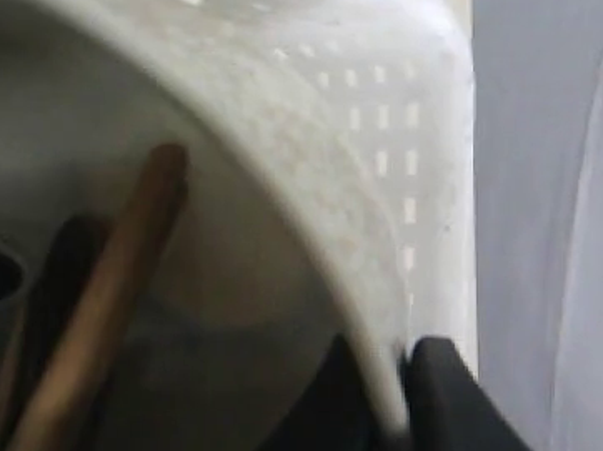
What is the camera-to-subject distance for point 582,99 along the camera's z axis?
1.955 ft

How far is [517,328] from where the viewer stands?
0.649m

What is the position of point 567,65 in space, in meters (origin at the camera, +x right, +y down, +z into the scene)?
(0.200, -0.121, 0.603)

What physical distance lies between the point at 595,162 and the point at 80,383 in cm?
53.2

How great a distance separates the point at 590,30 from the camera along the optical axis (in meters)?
0.587

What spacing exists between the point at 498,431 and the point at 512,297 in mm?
580

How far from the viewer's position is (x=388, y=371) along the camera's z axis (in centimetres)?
10.5

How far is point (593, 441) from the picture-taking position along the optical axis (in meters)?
0.612

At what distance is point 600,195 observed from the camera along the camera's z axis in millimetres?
592

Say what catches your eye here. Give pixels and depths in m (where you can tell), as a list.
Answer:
- wooden chopstick (89, 358): 0.131 m
- off-white bowl (255, 143)
- dark spoon handle (55, 293)

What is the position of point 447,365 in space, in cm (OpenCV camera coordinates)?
(1.9, 1.8, 10.8)

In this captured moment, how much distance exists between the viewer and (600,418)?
1.989 ft

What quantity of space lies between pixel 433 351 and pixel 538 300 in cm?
54.9

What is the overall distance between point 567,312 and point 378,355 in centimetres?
54.9

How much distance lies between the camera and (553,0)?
23.92 inches
